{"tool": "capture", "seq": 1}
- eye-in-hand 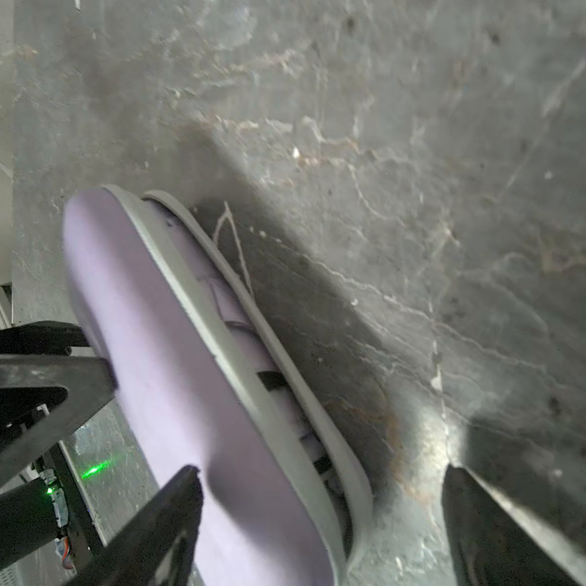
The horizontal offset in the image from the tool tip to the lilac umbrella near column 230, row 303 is 4 centimeters to the left.
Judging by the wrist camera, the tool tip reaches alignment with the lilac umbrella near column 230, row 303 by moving up.
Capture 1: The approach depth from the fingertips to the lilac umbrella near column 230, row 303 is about 5 centimeters.
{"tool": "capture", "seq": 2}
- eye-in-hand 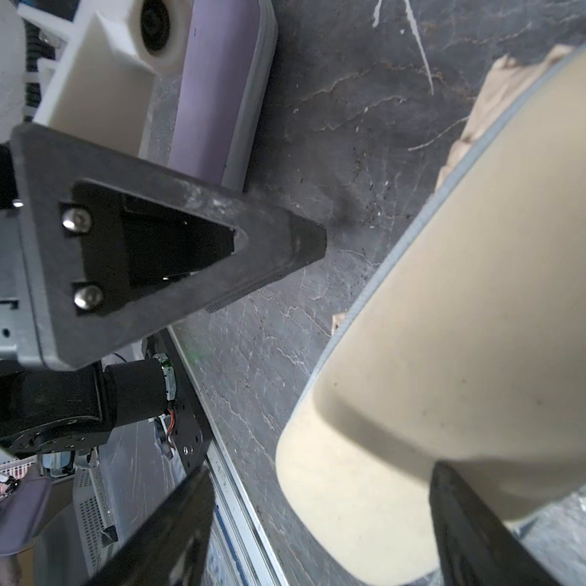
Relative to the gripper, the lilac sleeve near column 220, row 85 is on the left.
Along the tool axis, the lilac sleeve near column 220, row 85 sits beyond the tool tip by 19 centimeters.
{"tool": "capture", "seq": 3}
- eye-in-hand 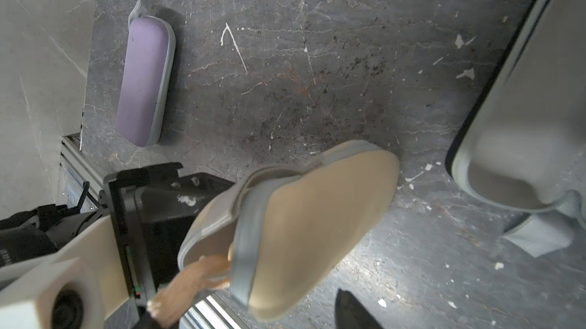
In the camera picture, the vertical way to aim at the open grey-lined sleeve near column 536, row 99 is up.
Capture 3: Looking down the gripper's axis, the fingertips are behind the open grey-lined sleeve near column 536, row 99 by 11 centimeters.
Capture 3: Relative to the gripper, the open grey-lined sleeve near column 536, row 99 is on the right.
